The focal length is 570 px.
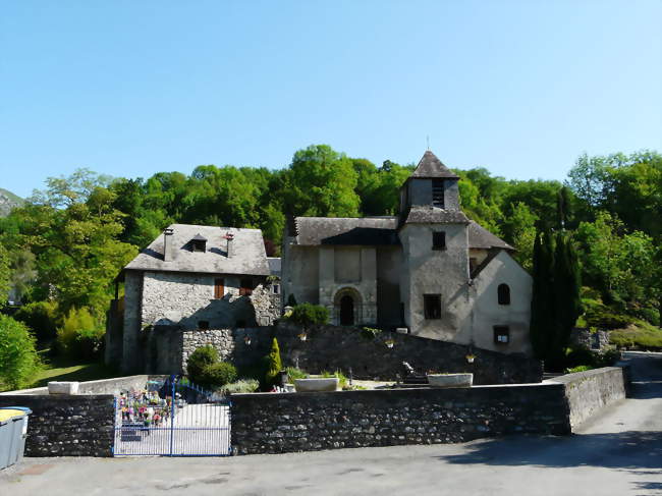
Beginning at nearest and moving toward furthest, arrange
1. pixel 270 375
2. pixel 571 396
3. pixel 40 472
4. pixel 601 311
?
pixel 40 472 < pixel 571 396 < pixel 270 375 < pixel 601 311

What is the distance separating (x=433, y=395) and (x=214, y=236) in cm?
2783

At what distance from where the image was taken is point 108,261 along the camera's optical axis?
162 feet

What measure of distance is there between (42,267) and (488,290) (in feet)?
138

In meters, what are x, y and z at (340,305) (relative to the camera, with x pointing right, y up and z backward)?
(0.60, -3.56, -35.34)

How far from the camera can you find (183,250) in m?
38.2

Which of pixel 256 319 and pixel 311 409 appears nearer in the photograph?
pixel 311 409

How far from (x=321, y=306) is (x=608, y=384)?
51.1 feet

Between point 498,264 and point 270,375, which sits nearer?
point 270,375

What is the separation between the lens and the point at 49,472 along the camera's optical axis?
543 inches

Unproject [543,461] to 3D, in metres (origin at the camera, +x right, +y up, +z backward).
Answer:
(4.76, -4.79, -12.68)

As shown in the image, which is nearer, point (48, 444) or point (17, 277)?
point (48, 444)

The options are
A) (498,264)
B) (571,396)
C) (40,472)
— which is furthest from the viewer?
(498,264)

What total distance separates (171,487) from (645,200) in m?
71.6

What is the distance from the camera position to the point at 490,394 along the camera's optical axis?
1530cm

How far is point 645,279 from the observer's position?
136ft

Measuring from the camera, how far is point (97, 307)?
49.7m

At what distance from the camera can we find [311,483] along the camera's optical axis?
1210cm

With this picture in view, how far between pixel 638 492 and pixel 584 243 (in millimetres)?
56786

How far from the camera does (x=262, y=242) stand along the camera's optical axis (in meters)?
41.2

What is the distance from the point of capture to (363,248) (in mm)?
35469

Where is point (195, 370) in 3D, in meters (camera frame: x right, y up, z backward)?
(-6.95, -6.25, -28.94)

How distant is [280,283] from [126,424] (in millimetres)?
23951
